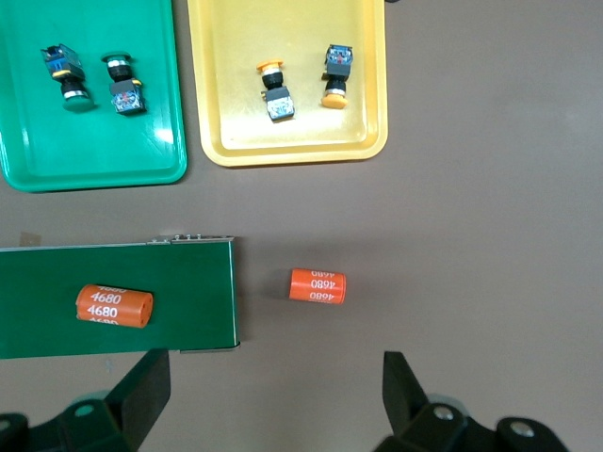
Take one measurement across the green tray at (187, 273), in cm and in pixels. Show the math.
Physical size ≈ 14.8 cm
Edge pixels: (115, 245), (119, 351)
Size in the image = sqrt((119 - 115)^2 + (351 - 245)^2) = 106 px
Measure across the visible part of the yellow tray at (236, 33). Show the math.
Physical size ≈ 26.4 cm
Edge pixels: (196, 83), (386, 78)
Size in the image = sqrt((386 - 196)^2 + (83 - 78)^2) = 190 px
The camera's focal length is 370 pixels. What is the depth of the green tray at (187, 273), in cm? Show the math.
Distance from the camera = focal length * physical size / size in the image = 370 * 14.8 / 106 = 51.7 cm
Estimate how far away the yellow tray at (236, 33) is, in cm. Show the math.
Distance from the camera = focal length * physical size / size in the image = 370 * 26.4 / 190 = 51.4 cm
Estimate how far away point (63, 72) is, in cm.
47.3
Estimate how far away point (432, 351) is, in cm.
60.0
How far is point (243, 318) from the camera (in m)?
0.57
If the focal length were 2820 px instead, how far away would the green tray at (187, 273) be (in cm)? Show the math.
Distance from the camera = focal length * physical size / size in the image = 2820 * 14.8 / 106 = 393.7 cm
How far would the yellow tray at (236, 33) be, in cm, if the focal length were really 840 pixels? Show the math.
Distance from the camera = focal length * physical size / size in the image = 840 * 26.4 / 190 = 116.7 cm
